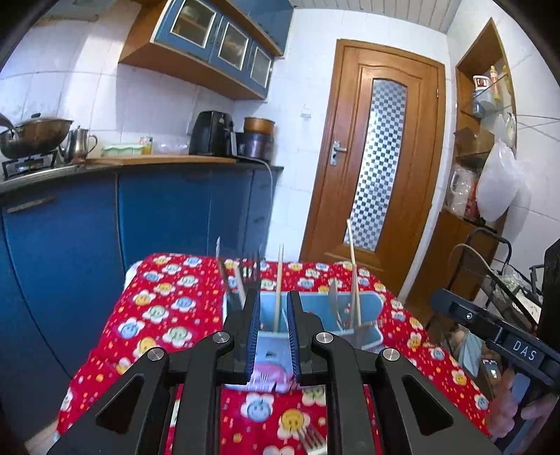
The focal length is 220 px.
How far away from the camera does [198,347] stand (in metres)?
0.07

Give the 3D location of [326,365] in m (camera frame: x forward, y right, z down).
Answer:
(0.067, 0.019, 0.045)

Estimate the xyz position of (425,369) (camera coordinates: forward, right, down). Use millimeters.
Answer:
(239, 243, 210)

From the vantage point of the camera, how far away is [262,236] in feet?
5.46

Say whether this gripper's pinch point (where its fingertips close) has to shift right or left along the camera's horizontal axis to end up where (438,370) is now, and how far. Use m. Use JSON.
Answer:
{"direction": "right", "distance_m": 0.273}

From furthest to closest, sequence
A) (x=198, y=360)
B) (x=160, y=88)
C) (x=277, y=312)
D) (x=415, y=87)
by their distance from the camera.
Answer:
(x=415, y=87)
(x=160, y=88)
(x=277, y=312)
(x=198, y=360)

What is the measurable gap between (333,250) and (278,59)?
1.62 meters

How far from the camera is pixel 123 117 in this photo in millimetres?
769

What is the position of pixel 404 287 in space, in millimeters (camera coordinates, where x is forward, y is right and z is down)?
(1434, 1000, 371)

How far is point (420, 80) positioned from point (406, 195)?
90.9 centimetres

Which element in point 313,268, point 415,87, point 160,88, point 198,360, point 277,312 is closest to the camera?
point 198,360

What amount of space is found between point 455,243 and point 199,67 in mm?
1665

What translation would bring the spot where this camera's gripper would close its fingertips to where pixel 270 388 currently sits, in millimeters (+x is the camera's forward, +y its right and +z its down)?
(80, -6, 140)

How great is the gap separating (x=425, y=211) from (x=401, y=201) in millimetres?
198

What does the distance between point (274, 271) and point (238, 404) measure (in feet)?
1.08

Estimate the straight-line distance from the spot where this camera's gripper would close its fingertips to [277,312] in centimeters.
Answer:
10.9

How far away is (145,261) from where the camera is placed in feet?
1.40

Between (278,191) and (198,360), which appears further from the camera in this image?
(278,191)

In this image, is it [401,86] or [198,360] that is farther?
[401,86]

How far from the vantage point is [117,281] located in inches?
22.45

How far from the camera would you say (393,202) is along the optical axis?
52.67 inches

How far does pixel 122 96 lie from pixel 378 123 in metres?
1.59

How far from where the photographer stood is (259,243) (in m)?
1.63

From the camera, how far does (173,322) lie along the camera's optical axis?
0.28 meters

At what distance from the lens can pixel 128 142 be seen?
0.86m

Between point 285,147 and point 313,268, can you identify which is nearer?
point 313,268

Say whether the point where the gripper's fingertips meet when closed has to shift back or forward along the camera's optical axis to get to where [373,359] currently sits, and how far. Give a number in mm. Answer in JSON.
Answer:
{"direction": "back", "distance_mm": 62}
